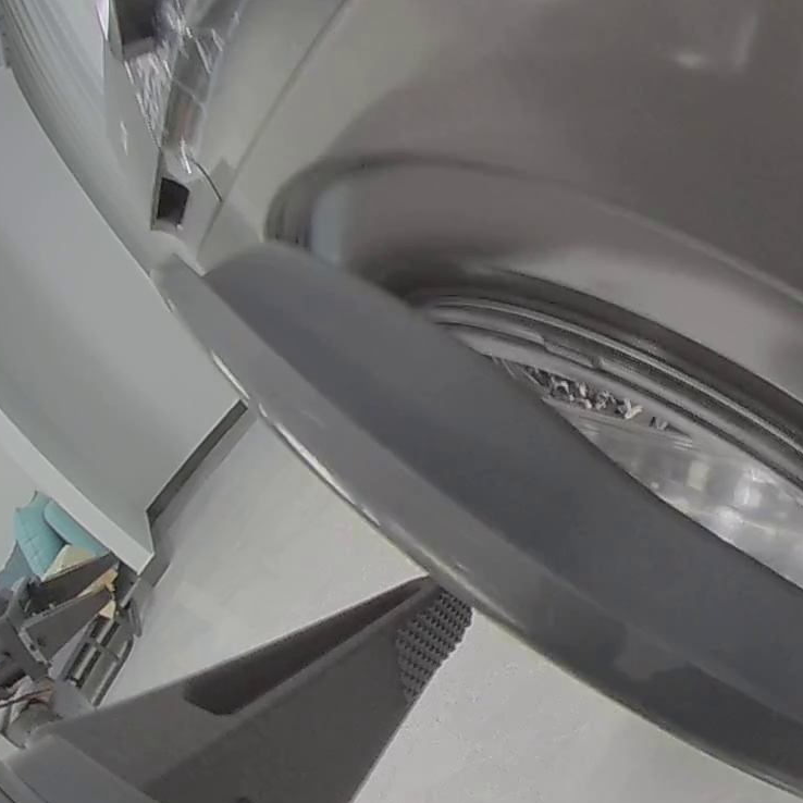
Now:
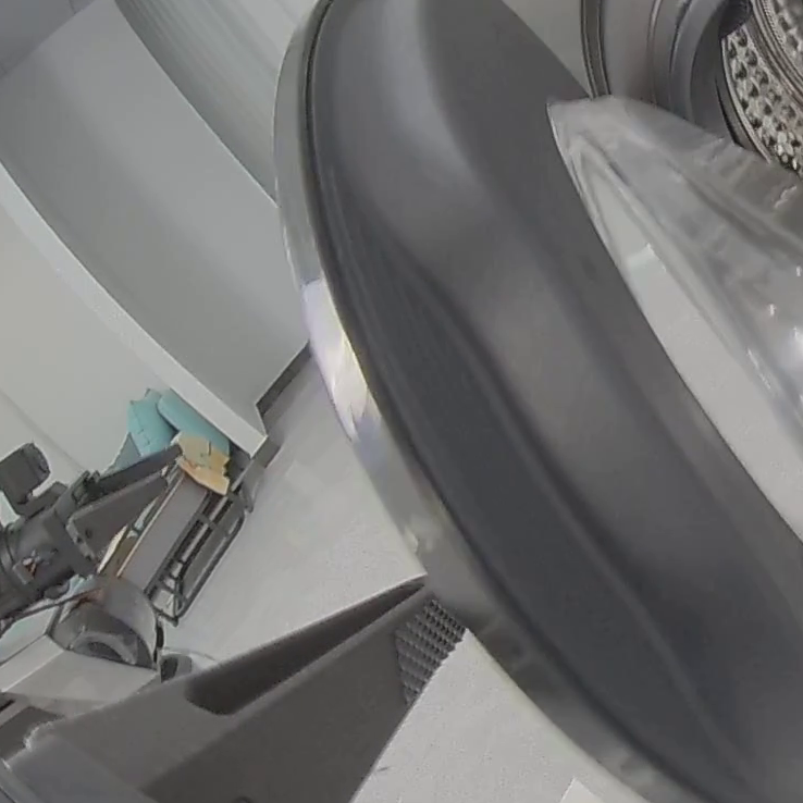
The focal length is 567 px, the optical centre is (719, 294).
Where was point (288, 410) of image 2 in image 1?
[178, 521]
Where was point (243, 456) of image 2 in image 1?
[129, 573]
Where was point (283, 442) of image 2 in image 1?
[172, 558]
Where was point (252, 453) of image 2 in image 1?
[139, 570]
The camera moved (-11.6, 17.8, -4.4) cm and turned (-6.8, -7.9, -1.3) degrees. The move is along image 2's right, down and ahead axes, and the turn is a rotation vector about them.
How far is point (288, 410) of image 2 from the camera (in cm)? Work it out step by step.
Match in image 1: (178, 521)
Lens distortion: too large to triangulate
Depth by eye ≈ 247.0 cm
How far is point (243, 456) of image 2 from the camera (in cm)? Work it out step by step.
Match in image 1: (129, 573)
Lens distortion: too large to triangulate
Depth by eye ≈ 203.8 cm
